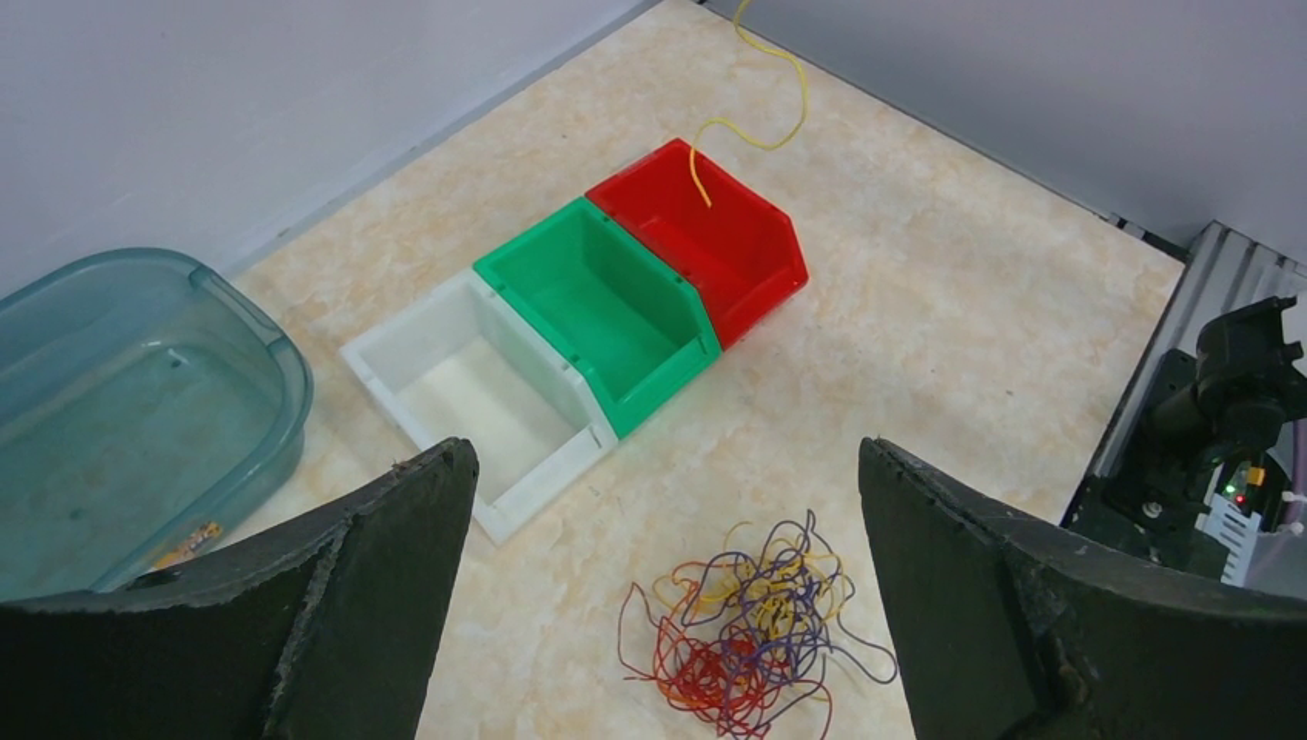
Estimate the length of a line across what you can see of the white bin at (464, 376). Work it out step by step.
True size ≈ 18.3 cm
Opposite edges: (410, 307), (563, 489)
Size in the image = sqrt((563 - 410)^2 + (489 - 307)^2) = 238 px
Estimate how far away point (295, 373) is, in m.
0.477
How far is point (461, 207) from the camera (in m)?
0.676
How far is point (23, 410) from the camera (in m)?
0.525
